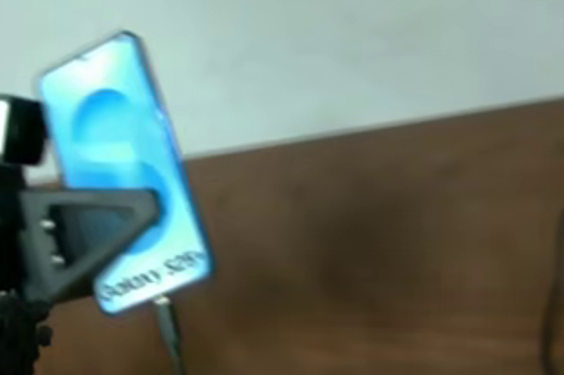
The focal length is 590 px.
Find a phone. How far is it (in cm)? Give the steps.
Position in the image: (113, 138)
Edge pixels: (71, 187), (178, 154)
Apparent span = sqrt((178 - 71)^2 + (187 - 154)^2) = 112 px
True span: about 6.8 cm
Depth = focal length * true span / apparent span = 590 * 6.8 / 112 = 35.8 cm
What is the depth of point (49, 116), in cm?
35.8
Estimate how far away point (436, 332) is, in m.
0.54
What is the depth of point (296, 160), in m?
0.83
